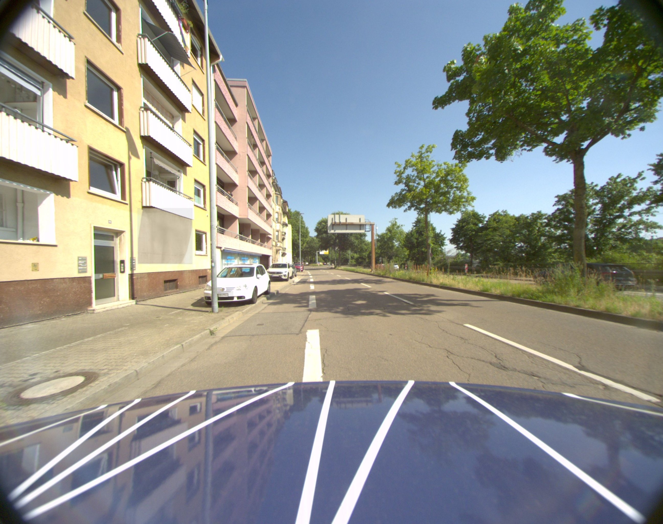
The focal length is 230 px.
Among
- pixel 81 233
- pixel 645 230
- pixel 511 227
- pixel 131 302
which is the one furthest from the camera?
pixel 511 227

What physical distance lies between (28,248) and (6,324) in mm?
1975

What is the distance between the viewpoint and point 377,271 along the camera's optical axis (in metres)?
25.6

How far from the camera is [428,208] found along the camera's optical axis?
16636 mm

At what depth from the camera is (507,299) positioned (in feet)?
27.9

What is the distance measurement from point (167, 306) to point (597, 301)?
45.5 ft

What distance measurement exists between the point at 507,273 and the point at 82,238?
30.3 m

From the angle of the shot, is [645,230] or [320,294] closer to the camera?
[320,294]

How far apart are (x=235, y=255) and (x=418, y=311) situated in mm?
16842

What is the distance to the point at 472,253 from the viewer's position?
102 feet

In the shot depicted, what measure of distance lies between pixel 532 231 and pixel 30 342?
116 feet

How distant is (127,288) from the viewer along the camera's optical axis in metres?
8.49

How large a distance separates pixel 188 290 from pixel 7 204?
685 centimetres

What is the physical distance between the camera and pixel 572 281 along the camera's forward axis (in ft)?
23.2

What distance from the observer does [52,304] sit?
6.13 meters

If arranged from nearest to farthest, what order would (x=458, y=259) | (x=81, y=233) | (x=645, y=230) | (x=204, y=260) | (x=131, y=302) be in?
(x=81, y=233), (x=131, y=302), (x=204, y=260), (x=645, y=230), (x=458, y=259)

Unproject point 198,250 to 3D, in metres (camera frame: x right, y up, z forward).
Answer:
(-8.68, 0.92, 15.04)

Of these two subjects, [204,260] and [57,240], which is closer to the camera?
[57,240]

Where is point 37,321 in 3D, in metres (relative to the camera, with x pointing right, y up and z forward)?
(-7.33, -1.41, 5.78)

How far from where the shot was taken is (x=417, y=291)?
44.1 feet

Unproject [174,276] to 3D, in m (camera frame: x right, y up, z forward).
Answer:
(-7.58, -0.58, 11.12)

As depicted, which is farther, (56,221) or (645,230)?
(645,230)

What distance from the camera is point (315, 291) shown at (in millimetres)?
13484
